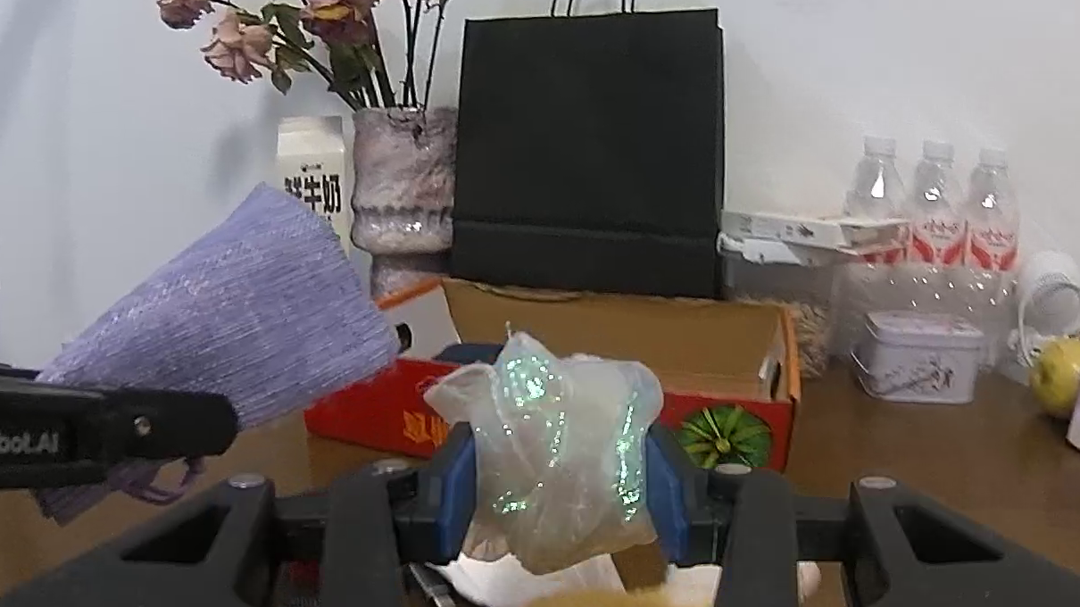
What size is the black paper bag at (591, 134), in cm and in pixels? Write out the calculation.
Real size: about 25.2 cm
Edge pixels: (584, 290), (597, 16)
Apparent size = sqrt((597 - 584)^2 + (290 - 16)^2) = 274 px
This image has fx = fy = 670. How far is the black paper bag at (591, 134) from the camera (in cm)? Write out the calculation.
Depth = focal length * real size / apparent size = 670 * 25.2 / 274 = 61.6 cm
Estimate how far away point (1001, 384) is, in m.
0.541
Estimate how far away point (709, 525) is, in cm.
9.5
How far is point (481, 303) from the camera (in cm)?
63.2
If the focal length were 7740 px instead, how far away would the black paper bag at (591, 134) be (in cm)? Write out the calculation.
Depth = focal length * real size / apparent size = 7740 * 25.2 / 274 = 711.9 cm
